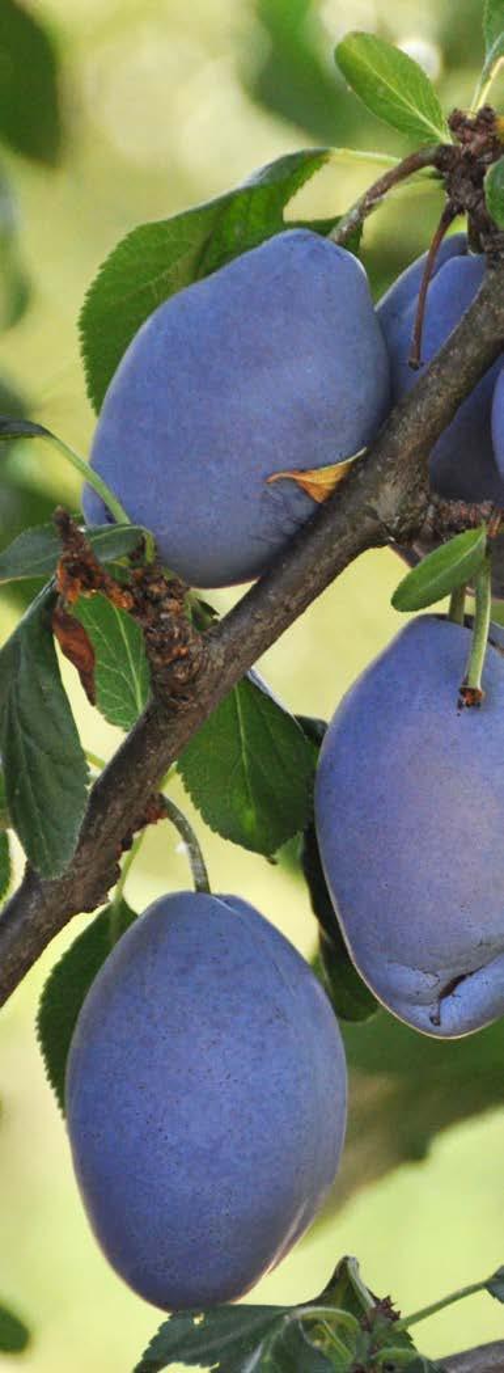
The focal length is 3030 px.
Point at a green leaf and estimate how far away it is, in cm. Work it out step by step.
Location: (181, 258)
Endpoints: (83, 341), (330, 148)
Size in pixels = sqrt((330 - 83)^2 + (341 - 148)^2) = 313 px
Physical size: about 3.5 cm
Distance from the camera = focal length * physical size / size in pixels = 3030 * 3.5 / 313 = 33.9 cm
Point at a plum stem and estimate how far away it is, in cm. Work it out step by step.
Location: (424, 283)
Endpoints: (410, 366), (448, 203)
Size in pixels = sqrt((448 - 410)^2 + (366 - 203)^2) = 167 px
Physical size: about 1.8 cm
Distance from the camera = focal length * physical size / size in pixels = 3030 * 1.8 / 167 = 32.7 cm
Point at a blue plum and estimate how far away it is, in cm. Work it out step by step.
Location: (202, 1098)
Endpoints: (194, 1305), (211, 896)
Size in pixels = sqrt((211 - 194)^2 + (1305 - 896)^2) = 409 px
Physical size: about 4.5 cm
Distance from the camera = focal length * physical size / size in pixels = 3030 * 4.5 / 409 = 33.3 cm
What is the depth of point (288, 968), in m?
0.342
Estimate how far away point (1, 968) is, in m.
0.327
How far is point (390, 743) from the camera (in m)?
0.319
